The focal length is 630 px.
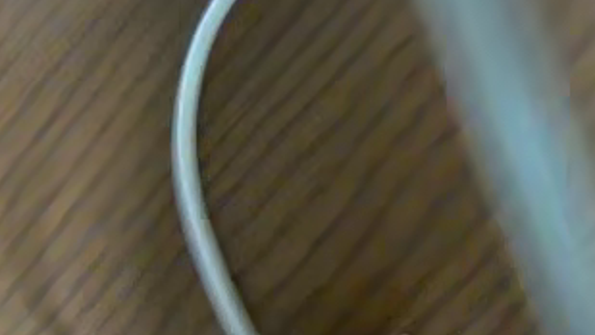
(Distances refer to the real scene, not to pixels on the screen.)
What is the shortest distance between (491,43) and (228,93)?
0.042 metres

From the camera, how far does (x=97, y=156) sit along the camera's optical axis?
0.357 ft

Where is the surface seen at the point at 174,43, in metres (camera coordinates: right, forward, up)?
(-0.020, 0.106, 0.021)

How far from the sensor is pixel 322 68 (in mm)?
100

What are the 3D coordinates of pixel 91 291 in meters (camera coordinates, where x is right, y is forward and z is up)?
(-0.036, 0.109, -0.022)

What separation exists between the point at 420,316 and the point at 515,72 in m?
0.040

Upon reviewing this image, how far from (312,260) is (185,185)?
0.025 meters

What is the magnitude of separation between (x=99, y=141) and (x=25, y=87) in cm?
1.7

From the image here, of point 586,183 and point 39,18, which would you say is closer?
point 586,183

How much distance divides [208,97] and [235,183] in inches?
0.59

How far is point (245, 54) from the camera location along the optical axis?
10.3cm

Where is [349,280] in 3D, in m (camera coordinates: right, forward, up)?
(0.008, 0.099, -0.018)

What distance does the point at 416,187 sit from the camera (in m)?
0.097

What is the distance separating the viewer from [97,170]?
109 mm

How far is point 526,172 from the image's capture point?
93mm

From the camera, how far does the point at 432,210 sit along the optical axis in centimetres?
9.6

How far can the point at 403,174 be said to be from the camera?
0.097 meters

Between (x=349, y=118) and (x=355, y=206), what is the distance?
14mm

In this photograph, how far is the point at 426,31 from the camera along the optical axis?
96 millimetres
